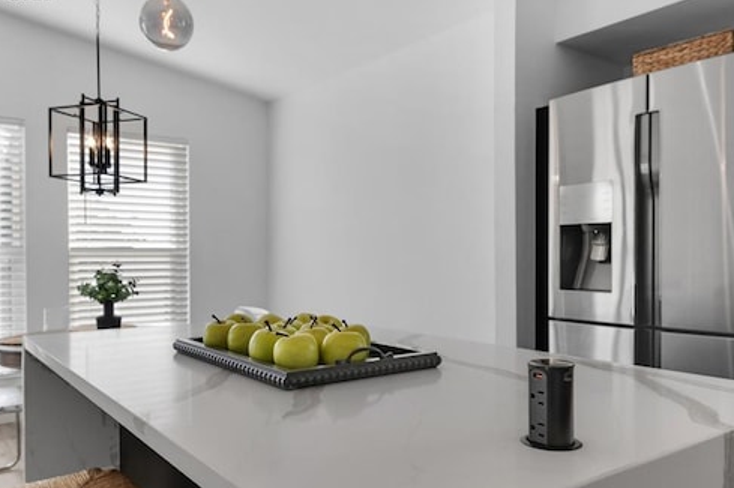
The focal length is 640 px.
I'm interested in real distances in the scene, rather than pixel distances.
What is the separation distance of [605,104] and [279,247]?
11.2 feet

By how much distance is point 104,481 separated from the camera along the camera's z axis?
4.98ft

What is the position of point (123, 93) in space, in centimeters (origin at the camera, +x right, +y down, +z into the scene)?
(-193, -119, 505)

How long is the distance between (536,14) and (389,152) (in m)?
1.40

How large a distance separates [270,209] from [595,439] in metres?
5.05

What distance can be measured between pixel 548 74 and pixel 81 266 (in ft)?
11.9

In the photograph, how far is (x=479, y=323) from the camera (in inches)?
145

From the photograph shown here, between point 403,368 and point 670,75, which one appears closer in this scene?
point 403,368

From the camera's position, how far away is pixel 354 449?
2.84 feet

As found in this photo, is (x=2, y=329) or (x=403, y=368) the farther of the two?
(x=2, y=329)

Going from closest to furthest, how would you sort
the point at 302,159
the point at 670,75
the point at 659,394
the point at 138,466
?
the point at 659,394 < the point at 138,466 < the point at 670,75 < the point at 302,159

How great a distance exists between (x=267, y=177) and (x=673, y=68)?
3.88 meters

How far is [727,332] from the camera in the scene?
235 centimetres

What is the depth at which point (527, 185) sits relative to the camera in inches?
127

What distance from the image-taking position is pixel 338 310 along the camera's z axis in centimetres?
486

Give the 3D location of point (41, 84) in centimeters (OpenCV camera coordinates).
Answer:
(-240, -117, 468)

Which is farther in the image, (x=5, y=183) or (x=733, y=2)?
(x=5, y=183)

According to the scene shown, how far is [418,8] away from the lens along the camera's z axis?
3680mm

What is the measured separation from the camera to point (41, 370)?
6.81 ft

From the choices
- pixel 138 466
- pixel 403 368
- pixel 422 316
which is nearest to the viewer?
pixel 403 368

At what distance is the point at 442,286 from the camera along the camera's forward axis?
394 cm

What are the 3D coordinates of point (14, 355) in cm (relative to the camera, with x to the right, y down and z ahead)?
(-186, 59, 331)

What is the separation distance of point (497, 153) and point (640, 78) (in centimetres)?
80
